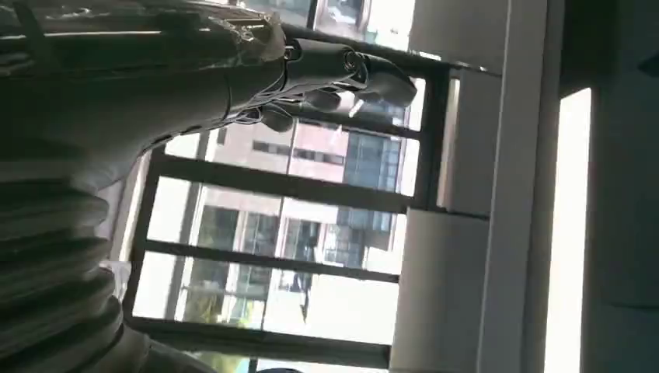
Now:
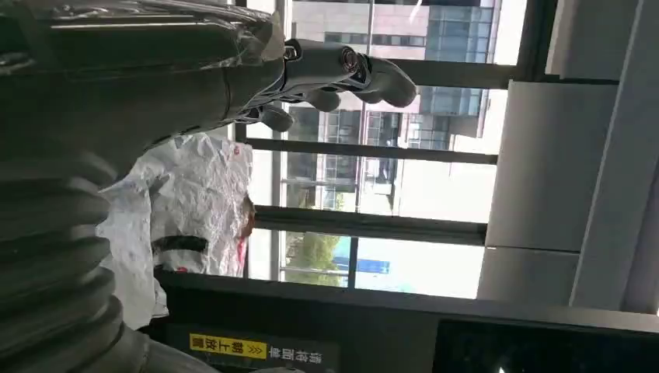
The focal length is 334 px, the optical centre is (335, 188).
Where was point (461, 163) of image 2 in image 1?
[368, 280]
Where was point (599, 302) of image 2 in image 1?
out of view
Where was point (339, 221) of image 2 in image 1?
[237, 340]
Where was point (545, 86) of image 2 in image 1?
[436, 215]
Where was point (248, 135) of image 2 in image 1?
[149, 236]
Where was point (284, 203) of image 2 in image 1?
[180, 314]
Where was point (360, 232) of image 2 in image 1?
[262, 352]
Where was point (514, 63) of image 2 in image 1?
[410, 193]
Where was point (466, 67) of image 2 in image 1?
[372, 193]
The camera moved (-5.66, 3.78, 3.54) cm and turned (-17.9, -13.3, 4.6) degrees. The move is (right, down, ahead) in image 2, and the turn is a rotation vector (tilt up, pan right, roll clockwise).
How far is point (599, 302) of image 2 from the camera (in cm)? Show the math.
In image 1: out of view, so can't triangulate
Depth by eye ≈ 172.6 cm
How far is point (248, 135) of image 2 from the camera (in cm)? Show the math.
In image 1: (149, 236)
Lens distortion: small
With the camera's turn undone = (149, 236) rotated by (17.9, 13.3, -4.6) degrees = (241, 141)
Disparity in x = 241 − 248 = -7 px, too small to triangulate
Depth by eye ≈ 220.1 cm
